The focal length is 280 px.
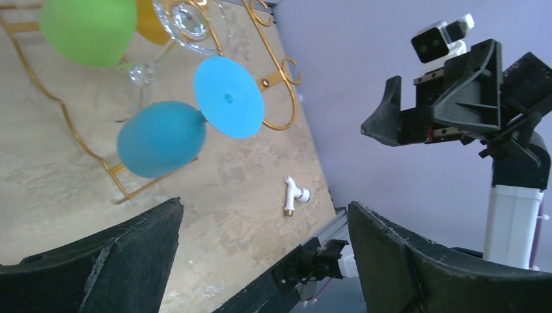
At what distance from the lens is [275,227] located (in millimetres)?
714

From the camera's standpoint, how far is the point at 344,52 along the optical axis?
85.1 centimetres

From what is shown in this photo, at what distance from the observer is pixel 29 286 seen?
5.5 centimetres

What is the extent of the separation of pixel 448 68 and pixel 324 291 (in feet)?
2.203

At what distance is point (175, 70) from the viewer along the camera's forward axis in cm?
60.6

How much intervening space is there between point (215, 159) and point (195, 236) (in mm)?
172

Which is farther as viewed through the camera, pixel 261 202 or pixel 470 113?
pixel 261 202

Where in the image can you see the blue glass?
(161, 138)

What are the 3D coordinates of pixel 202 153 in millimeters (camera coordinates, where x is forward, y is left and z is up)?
(608, 170, 12)

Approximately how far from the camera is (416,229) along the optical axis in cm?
81.9

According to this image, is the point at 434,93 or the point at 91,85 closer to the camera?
the point at 434,93

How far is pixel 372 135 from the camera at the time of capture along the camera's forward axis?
356 mm

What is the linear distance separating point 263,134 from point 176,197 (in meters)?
0.305

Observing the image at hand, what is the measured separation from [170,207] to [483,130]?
0.316 meters

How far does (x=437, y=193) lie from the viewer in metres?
0.763

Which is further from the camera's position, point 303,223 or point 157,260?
point 303,223

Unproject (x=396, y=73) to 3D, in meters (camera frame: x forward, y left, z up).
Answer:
(0.769, -0.320, 0.236)

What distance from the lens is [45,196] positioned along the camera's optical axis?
0.400 meters
